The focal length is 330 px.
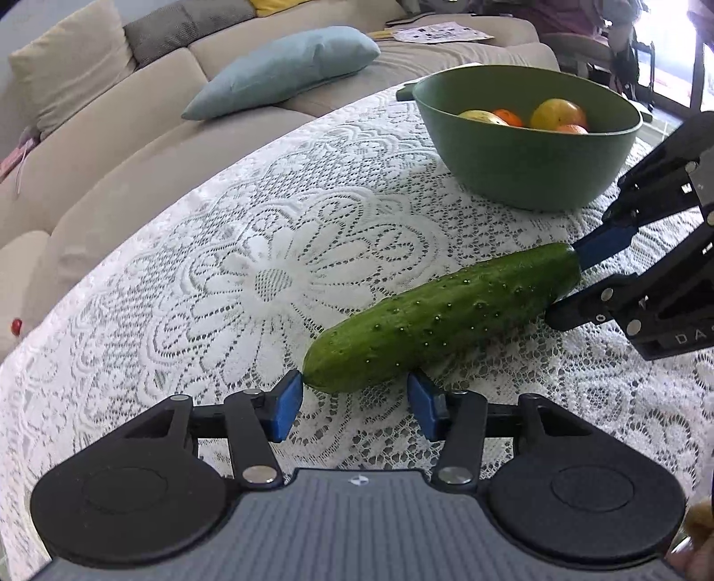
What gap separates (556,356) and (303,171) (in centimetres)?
31.3

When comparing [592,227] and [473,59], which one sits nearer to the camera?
[592,227]

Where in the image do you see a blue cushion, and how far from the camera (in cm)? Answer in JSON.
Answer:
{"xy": [285, 72], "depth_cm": 57.1}

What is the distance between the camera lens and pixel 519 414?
0.087 meters

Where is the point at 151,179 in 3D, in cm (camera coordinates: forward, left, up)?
(50.0, 38.0, 21.9)

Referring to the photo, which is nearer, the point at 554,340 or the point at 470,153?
the point at 554,340

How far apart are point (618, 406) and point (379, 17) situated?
5.353 feet

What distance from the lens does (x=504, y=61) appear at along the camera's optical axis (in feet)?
2.373

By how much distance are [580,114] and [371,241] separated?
23.4 centimetres

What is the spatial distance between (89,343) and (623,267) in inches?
18.62

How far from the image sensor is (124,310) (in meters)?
0.275

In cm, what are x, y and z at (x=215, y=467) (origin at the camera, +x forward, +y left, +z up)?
(15.7, 8.0, -9.5)

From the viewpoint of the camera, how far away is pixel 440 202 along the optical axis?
0.261 meters

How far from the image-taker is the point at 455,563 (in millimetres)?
38

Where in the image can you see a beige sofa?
(111,170)

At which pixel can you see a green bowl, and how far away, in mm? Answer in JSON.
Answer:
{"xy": [527, 174], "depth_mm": 185}

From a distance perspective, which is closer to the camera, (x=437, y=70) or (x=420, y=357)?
(x=420, y=357)

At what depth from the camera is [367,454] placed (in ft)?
0.489

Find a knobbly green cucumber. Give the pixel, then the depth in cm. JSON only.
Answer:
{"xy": [441, 313], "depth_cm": 14.5}

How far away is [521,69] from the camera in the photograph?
25.8 centimetres

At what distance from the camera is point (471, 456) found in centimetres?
6.5
